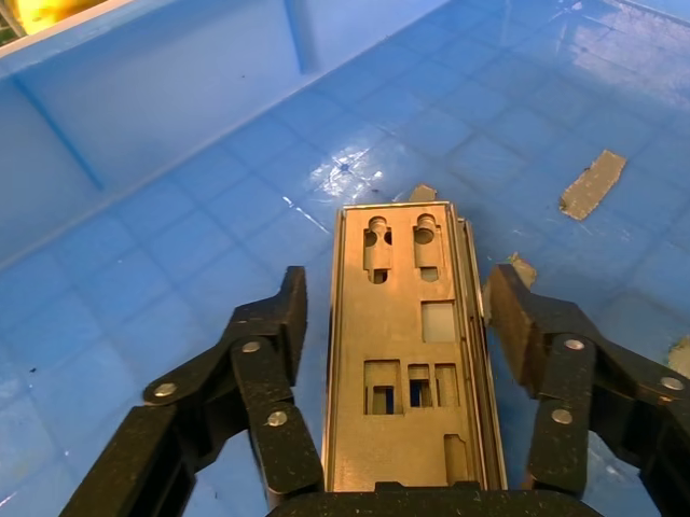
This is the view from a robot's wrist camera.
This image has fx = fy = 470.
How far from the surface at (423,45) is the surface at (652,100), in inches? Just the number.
5.2
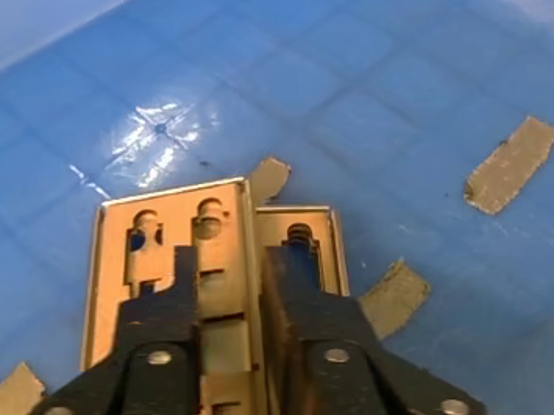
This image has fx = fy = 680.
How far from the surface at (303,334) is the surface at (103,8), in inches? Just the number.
7.7
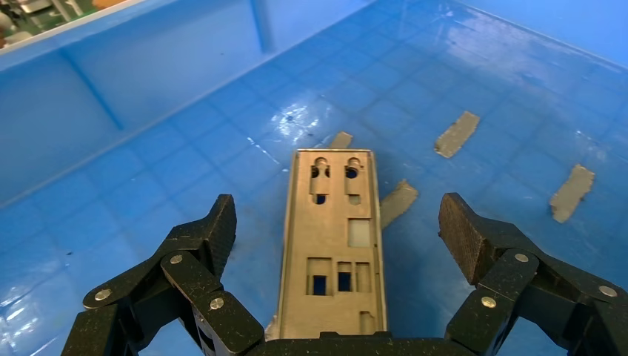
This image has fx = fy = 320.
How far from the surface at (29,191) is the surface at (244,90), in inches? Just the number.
6.2
